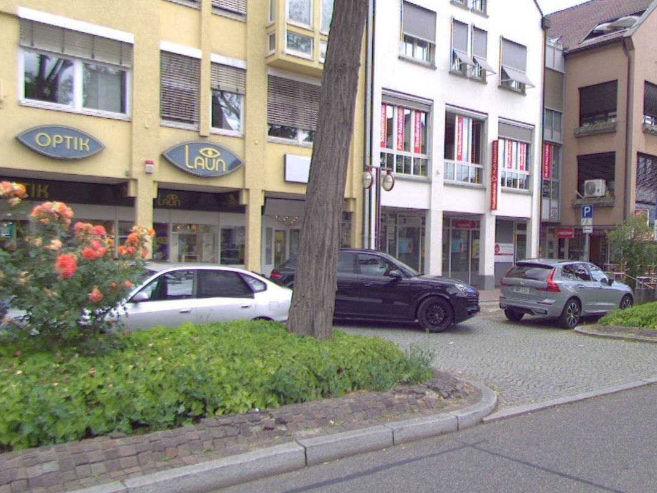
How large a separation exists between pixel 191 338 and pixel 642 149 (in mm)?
27163

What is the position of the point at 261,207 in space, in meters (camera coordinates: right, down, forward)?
(-1.97, -1.13, 19.10)

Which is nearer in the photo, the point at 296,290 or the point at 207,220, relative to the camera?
the point at 296,290

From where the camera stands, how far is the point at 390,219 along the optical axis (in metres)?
25.9

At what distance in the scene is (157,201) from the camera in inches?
780

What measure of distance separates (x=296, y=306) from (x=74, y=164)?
11298 mm

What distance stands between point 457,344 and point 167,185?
37.6 ft

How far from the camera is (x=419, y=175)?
2286 centimetres

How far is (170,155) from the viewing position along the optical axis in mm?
17511

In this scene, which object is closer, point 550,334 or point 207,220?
point 550,334

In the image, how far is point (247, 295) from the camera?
9.95 metres

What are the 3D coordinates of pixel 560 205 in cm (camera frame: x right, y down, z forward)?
(1169, -198, 2954)

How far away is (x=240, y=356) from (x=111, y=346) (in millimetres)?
1082

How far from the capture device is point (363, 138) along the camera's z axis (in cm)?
2116

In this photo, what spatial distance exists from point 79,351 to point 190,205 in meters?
15.2

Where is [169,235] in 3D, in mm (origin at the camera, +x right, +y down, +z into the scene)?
(-4941, -325, 20160)

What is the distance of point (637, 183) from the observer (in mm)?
26667

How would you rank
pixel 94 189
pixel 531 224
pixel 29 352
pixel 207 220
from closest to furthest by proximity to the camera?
pixel 29 352 < pixel 94 189 < pixel 207 220 < pixel 531 224

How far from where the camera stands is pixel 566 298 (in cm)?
1413

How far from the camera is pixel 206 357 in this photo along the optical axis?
18.3 feet

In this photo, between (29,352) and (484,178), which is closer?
(29,352)

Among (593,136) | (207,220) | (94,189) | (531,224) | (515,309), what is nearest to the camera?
(515,309)

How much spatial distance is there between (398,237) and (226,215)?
7664 mm
